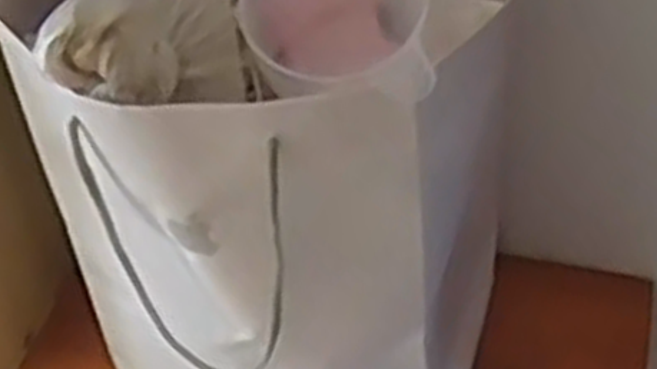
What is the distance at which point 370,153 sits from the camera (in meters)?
0.456

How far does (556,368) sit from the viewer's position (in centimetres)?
66.8

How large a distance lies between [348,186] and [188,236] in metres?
0.076

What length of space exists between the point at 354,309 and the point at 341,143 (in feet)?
0.336

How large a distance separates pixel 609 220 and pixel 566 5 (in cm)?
15.2

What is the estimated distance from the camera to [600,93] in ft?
2.148

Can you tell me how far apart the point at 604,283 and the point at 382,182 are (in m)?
0.288

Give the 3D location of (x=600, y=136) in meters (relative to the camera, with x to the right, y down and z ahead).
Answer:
(0.165, -0.029, 0.672)

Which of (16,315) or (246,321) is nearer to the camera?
(246,321)

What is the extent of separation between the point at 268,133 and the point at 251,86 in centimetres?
5.0

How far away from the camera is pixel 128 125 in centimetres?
44.3

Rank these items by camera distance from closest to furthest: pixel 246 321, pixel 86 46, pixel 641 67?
1. pixel 86 46
2. pixel 246 321
3. pixel 641 67

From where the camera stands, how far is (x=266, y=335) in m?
0.533

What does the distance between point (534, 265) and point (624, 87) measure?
0.441 feet

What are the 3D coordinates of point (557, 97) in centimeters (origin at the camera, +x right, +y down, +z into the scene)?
(13.6, -5.1, 65.9)

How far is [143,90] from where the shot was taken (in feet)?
1.493

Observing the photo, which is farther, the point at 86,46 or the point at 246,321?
the point at 246,321

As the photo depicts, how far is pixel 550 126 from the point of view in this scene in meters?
0.671

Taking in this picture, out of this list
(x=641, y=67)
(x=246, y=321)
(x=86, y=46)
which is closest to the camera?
(x=86, y=46)

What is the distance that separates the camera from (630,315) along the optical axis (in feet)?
2.244

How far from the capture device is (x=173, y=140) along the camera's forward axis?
0.445 metres

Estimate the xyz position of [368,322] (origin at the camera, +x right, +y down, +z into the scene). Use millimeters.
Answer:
(19, 64, 530)
